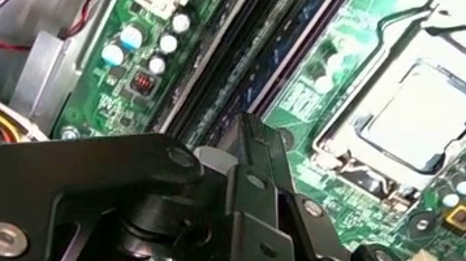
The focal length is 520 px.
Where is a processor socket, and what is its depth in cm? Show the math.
Location: (426, 95)
Edges: (374, 172), (461, 44)
Apparent size = √((461 - 374)² + (172 - 44)²) = 155 px
True size ≈ 5.6 cm
Depth = focal length · true size / apparent size = 520 · 5.6 / 155 = 18.8 cm
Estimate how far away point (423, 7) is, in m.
0.176
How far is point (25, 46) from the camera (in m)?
0.209
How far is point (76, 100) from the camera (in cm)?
20.6
